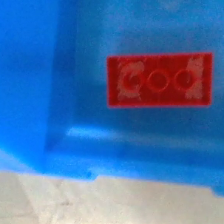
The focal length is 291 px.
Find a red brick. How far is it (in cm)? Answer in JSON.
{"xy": [158, 80], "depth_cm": 18.0}
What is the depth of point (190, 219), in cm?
22.4
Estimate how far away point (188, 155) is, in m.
0.179
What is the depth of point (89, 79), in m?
0.208
